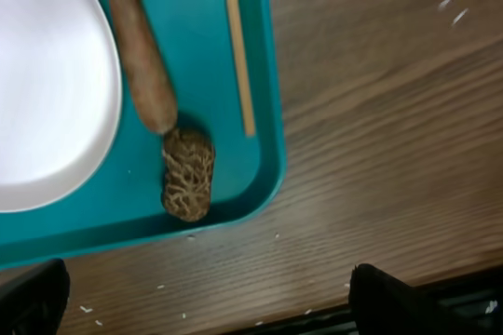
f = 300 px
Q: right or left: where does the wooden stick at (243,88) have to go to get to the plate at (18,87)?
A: left
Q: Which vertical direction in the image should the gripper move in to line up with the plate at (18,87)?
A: up
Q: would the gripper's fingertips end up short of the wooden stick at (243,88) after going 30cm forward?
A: no
